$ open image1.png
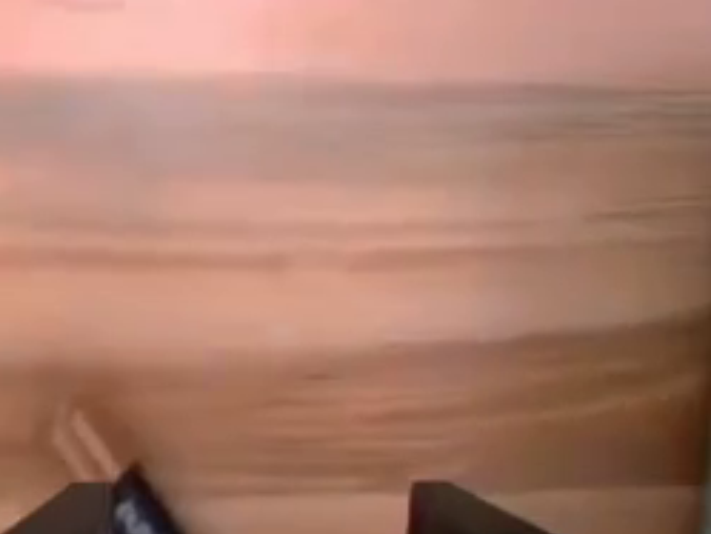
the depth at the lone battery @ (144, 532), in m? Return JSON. {"value_m": 0.174}
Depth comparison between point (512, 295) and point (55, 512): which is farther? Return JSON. {"value": "point (512, 295)"}
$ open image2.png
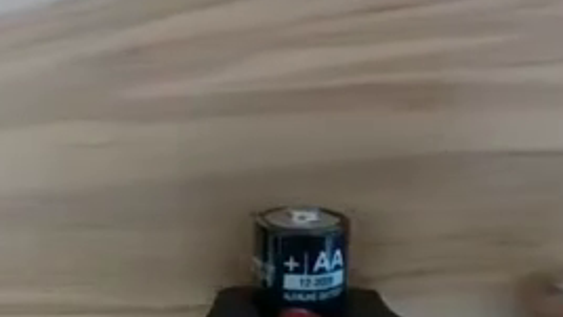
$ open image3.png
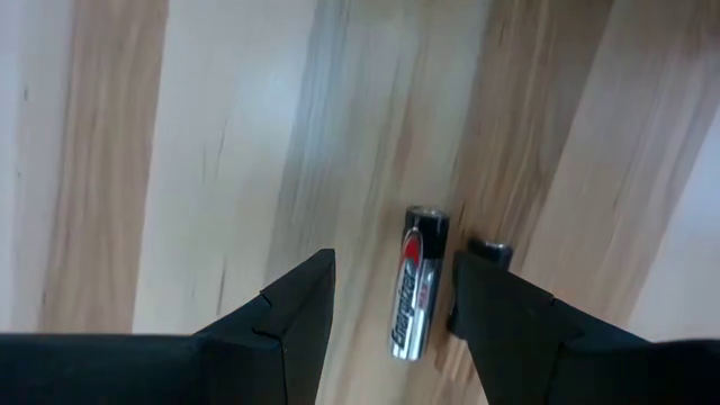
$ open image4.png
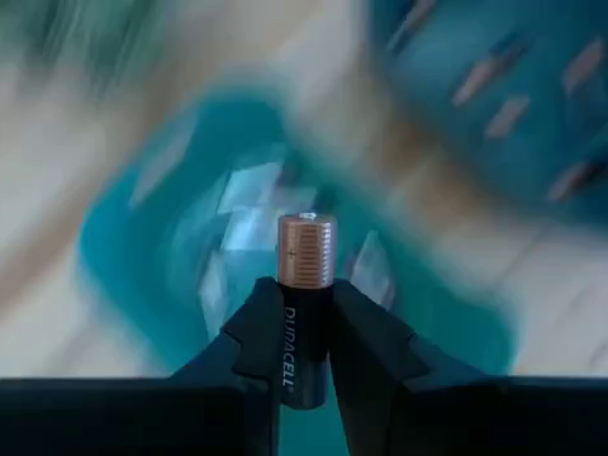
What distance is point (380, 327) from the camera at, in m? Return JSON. {"value_m": 0.078}
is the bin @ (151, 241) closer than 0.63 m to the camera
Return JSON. {"value": true}
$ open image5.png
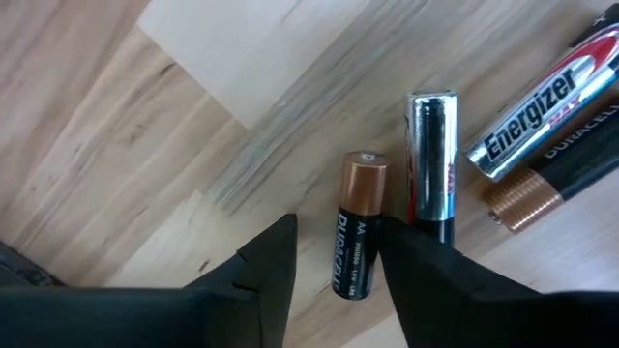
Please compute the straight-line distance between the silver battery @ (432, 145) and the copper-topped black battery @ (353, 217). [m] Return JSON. {"value_m": 0.029}
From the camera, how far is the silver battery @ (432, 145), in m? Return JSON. {"value_m": 0.079}
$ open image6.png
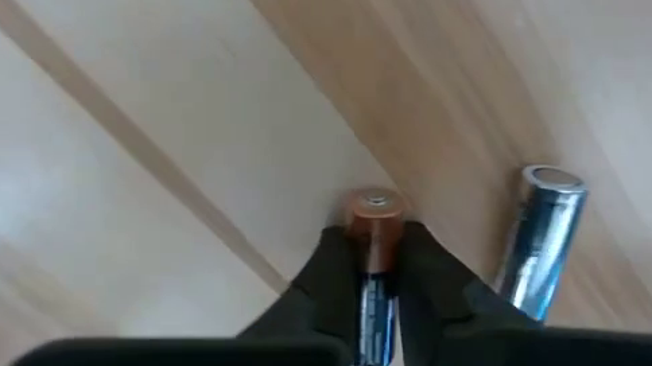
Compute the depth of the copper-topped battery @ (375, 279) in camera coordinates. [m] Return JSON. {"value_m": 0.096}
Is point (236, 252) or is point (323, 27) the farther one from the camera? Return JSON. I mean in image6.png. {"value": "point (236, 252)"}
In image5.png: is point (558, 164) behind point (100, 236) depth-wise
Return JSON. {"value": false}
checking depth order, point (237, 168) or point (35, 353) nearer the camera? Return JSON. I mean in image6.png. {"value": "point (35, 353)"}
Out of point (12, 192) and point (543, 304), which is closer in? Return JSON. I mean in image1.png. {"value": "point (12, 192)"}
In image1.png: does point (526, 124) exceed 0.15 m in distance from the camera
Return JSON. {"value": true}
